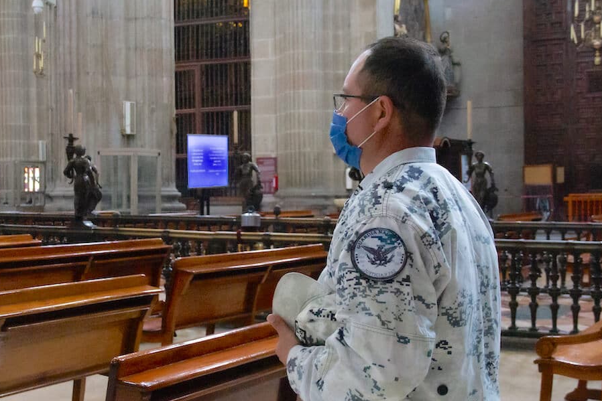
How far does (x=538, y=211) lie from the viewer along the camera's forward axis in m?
17.1

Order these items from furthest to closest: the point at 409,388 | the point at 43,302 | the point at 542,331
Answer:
the point at 542,331, the point at 43,302, the point at 409,388

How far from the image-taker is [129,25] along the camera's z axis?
1291 cm

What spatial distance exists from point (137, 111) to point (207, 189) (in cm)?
175

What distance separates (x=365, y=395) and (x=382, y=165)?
48 centimetres

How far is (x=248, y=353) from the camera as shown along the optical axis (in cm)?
231

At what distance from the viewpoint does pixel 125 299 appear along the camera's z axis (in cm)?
338

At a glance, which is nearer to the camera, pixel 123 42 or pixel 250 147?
pixel 123 42

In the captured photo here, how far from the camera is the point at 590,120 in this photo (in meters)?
17.5

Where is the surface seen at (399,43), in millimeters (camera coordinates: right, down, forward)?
(210, -334, 1650)

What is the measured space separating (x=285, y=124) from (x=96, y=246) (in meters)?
9.97

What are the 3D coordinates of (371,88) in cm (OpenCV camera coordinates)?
(15, -24, 167)

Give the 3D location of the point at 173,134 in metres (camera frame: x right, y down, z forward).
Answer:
(-2.18, -1.13, 13.18)

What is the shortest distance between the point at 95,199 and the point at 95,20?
4.98 meters

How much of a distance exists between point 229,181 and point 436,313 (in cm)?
1741

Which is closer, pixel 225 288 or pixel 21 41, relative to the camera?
pixel 225 288

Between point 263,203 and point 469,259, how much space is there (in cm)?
1359

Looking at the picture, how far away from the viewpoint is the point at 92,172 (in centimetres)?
900

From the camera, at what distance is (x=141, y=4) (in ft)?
42.4

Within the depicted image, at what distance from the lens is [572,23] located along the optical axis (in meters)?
17.6

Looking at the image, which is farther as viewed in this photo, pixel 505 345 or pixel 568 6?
pixel 568 6

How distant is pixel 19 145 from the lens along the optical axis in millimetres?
17509

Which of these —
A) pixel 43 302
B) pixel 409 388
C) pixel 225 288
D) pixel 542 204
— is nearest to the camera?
pixel 409 388
